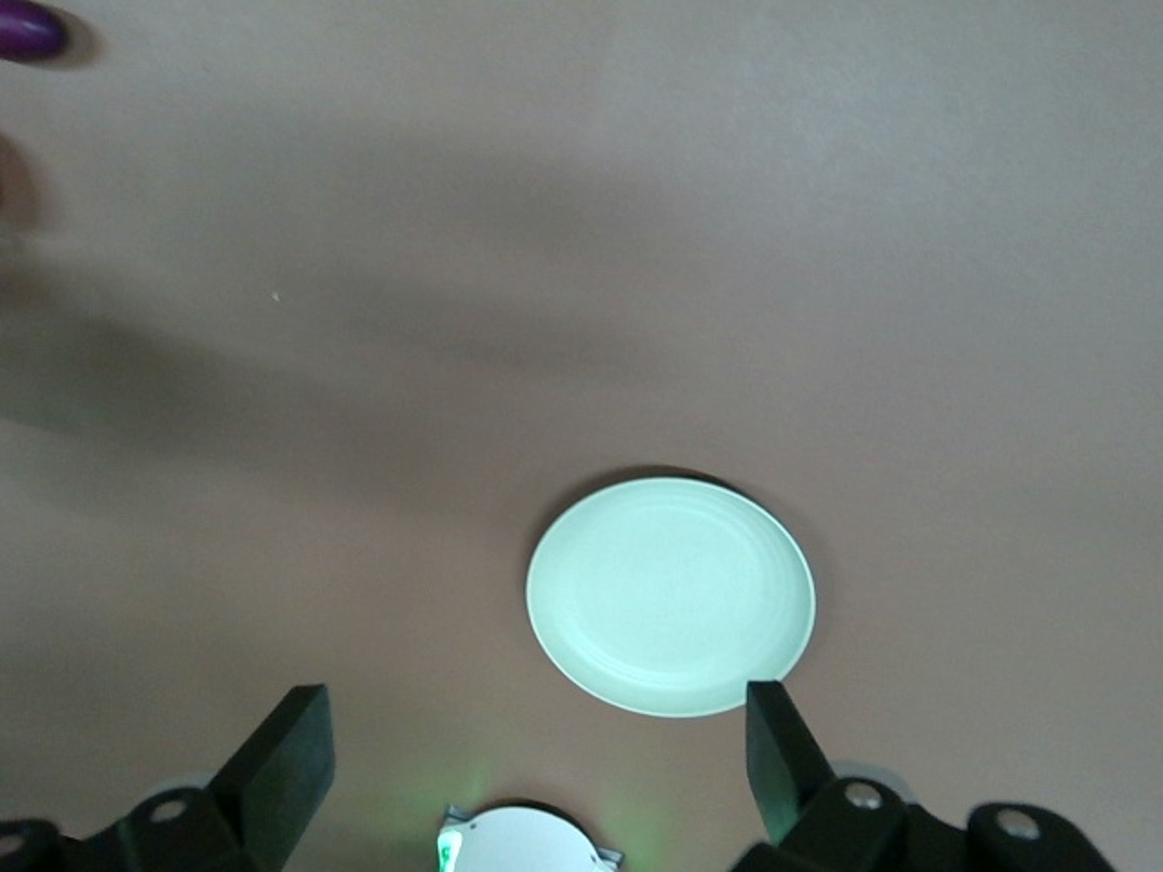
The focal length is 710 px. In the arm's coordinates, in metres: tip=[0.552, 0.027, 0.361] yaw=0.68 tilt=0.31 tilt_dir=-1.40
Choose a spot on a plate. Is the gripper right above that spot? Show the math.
Plate: at (673, 594)
Spot straight below the gripper: (641, 333)
Error right in the picture: about 0.030 m
Error up in the picture: about -0.213 m
Picture right, in the arm's axes = (cos(yaw), sin(yaw)) = (cos(0.68), sin(0.68)) = (0.778, 0.629)
Picture up, in the arm's axes = (-sin(yaw), cos(yaw)) = (-0.629, 0.778)
Move = error right * picture right + error up * picture up = 0.030 * (0.778, 0.629) + (-0.213) * (-0.629, 0.778) = (0.157, -0.147) m
Goal = tip + move = (0.552, 0.027) + (0.157, -0.147) = (0.709, -0.120) m
Distance to move = sqrt(0.157^2 + (-0.147)^2) = 0.215 m
Lined up (within 0.02 m)? 0.215 >= 0.02, so no
